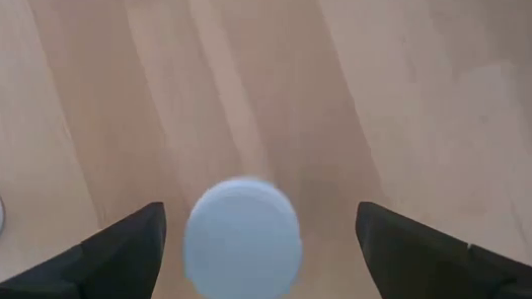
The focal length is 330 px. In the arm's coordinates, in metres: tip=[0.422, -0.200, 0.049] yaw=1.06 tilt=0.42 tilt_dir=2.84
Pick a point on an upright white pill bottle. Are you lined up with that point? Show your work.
Upright white pill bottle: at (241, 243)
Where the gripper would land: (255, 222)
Error right in the image: about -0.004 m
Error up in the image: about -0.005 m
Image right, in the arm's axes = (cos(yaw), sin(yaw)) = (cos(1.06), sin(1.06)) = (0.489, 0.872)
Image up, in the arm's axes = (-sin(yaw), cos(yaw)) = (-0.872, 0.489)
Move = error right * image right + error up * image up = -0.004 * (0.489, 0.872) + (-0.005) * (-0.872, 0.489) = (0.002, -0.006) m
Goal = tip + move = (0.422, -0.200) + (0.002, -0.006) = (0.424, -0.206) m
Distance to move = sqrt(0.002^2 + (-0.006)^2) = 0.006 m
Lined up (within 0.02 m)? 0.006 < 0.02, so yes
